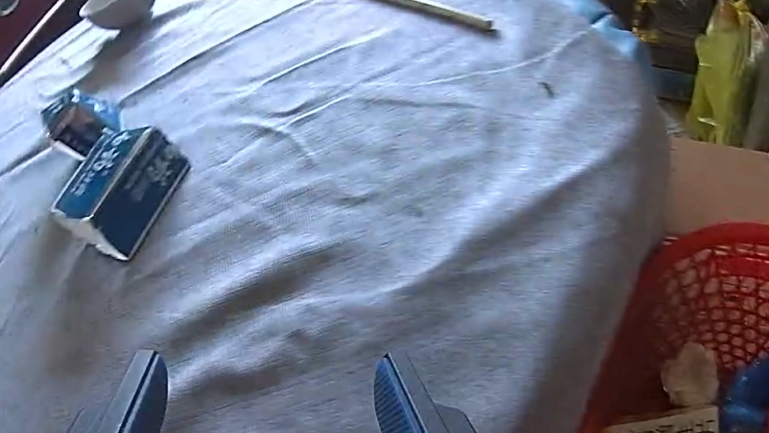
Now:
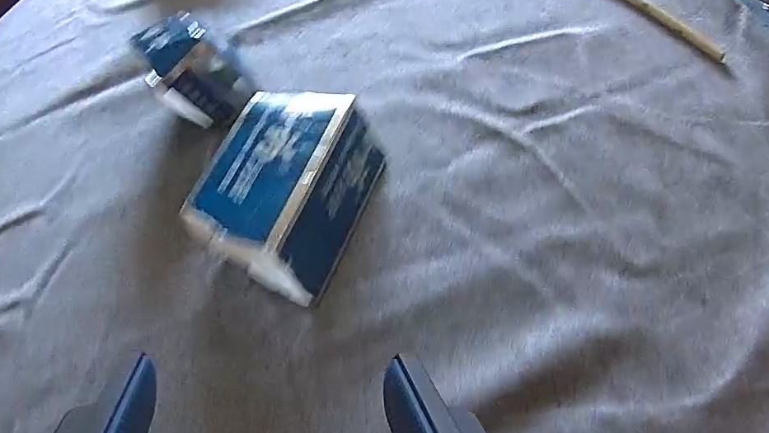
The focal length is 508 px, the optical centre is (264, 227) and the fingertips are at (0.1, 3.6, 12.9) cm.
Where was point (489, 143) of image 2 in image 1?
[260, 139]
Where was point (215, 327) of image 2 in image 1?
[73, 285]
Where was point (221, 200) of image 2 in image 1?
[69, 200]
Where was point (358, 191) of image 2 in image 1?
[162, 185]
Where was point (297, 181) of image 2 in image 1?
[111, 180]
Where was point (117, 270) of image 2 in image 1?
[27, 264]
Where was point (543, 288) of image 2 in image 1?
[275, 225]
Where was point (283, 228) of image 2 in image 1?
[95, 210]
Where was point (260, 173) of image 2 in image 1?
[91, 180]
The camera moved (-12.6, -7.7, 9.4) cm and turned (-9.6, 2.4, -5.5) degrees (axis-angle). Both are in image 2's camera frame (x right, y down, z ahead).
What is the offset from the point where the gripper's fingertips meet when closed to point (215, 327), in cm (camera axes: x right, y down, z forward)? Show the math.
Match in image 1: (73, 285)
Lens distortion: too large to triangulate
Estimated depth ≈ 24.2 cm
Right of the camera = (x − centre x) × depth / focal length = (215 − 264) × 24.2 / 508 = -2.3 cm
Down from the camera = (y − centre y) × depth / focal length = (327 − 227) × 24.2 / 508 = 4.8 cm
Offset = (right, down, depth) − fingertips = (-2.3, 4.8, 24.2) − (0.1, 3.6, 12.9) = (-2.4, 1.2, 11.3) cm
Between the fingers? no
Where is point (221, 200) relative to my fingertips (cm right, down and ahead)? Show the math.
Match in image 1: (69, 200)
Lens distortion: too large to triangulate
Estimated depth ≈ 23.0 cm
Right of the camera = (x − centre x) × depth / focal length = (221 − 264) × 23.0 / 508 = -1.9 cm
Down from the camera = (y − centre y) × depth / focal length = (200 − 227) × 23.0 / 508 = -1.2 cm
Offset = (right, down, depth) − fingertips = (-1.9, -1.2, 23.0) − (0.1, 3.6, 12.9) = (-2.0, -4.8, 10.1) cm
Between the fingers? no
